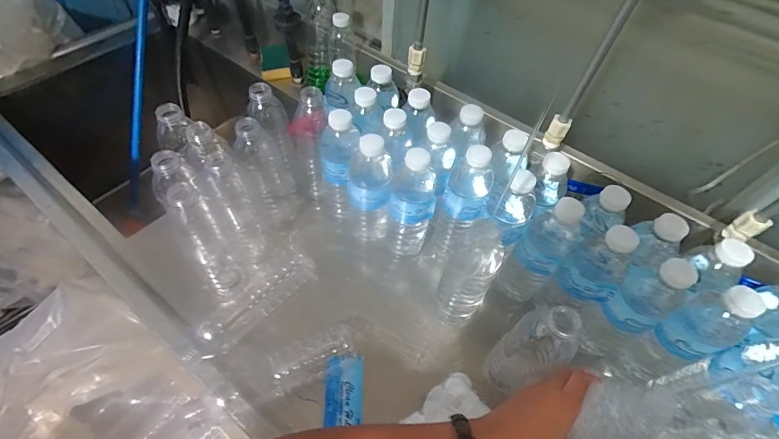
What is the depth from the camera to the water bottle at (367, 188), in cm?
56.4
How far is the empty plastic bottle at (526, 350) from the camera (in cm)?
43.4
